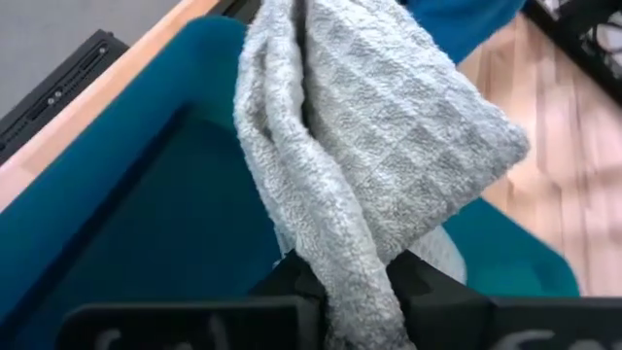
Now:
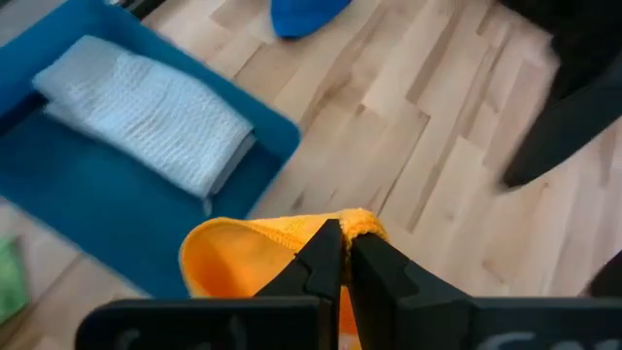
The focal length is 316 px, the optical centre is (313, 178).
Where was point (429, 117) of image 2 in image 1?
[560, 189]
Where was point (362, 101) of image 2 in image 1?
[509, 176]
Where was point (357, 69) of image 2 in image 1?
hidden
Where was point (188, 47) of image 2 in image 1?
hidden
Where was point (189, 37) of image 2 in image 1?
hidden
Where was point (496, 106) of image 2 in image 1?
[594, 167]
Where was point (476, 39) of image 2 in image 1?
[558, 90]
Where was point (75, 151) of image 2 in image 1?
out of view
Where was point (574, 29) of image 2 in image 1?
moved
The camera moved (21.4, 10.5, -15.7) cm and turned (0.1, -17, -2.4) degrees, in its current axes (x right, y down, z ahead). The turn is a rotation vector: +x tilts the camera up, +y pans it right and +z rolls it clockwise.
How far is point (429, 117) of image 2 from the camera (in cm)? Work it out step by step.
Match in image 1: (560, 189)
Lens distortion: small
With the camera's turn undone = (560, 189) rotated by (-0.1, 17, 2.4) degrees = (763, 210)
Parallax in x = 763 - 429 = 334 px
Pixels from centre = 763 - 313 = 450 px
Depth = (focal length · move right - pixels from centre · move ahead) / parallax = (316 · 21.4 - 450 · (-15.7)) / 334 = (6762.4 - (-7065)) / 334 = 13827.4 / 334 = 41.4 cm
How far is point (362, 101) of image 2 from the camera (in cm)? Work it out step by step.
Match in image 1: (509, 176)
Lens distortion: small
With the camera's turn undone = (509, 176) rotated by (-0.1, 17, 2.4) degrees = (674, 189)
Parallax in x = 674 - 362 = 312 px
Pixels from centre = 674 - 313 = 361 px
Depth = (focal length · move right - pixels from centre · move ahead) / parallax = (316 · 21.4 - 361 · (-15.7)) / 312 = (6762.4 - (-5667.7)) / 312 = 12430.1 / 312 = 39.8 cm
